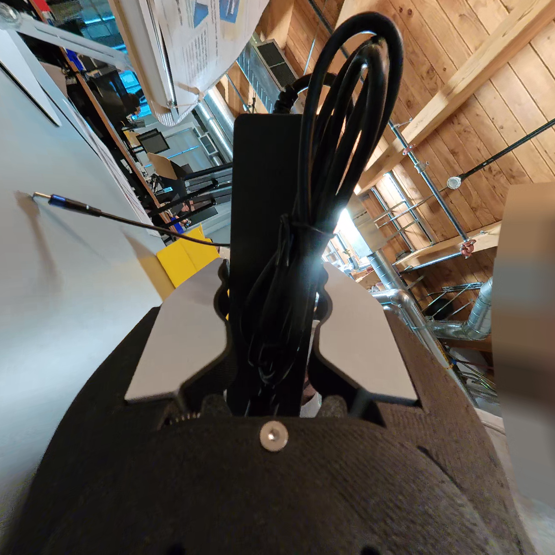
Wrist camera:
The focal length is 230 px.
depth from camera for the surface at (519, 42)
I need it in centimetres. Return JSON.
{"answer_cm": 153.1}
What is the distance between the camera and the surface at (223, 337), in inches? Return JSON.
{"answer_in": 3.1}
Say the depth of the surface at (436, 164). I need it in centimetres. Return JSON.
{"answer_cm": 253.6}
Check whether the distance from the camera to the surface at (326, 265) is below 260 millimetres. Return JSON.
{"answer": true}
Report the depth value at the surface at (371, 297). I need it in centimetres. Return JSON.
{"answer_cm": 9.5}
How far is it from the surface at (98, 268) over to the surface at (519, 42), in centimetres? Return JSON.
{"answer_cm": 268.1}
